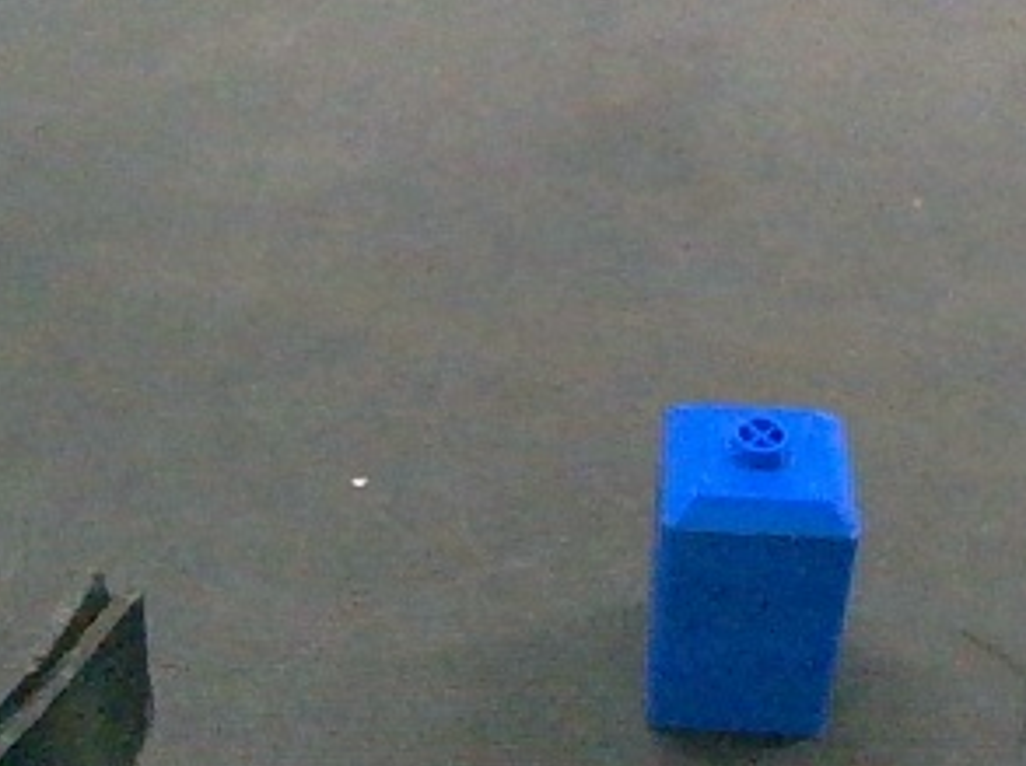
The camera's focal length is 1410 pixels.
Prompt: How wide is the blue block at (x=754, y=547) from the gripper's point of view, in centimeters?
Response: roughly 4.5 centimeters

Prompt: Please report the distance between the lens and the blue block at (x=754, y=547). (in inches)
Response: Roughly 12.5 inches.

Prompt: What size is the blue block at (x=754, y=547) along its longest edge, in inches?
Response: 3.3 inches, roughly.

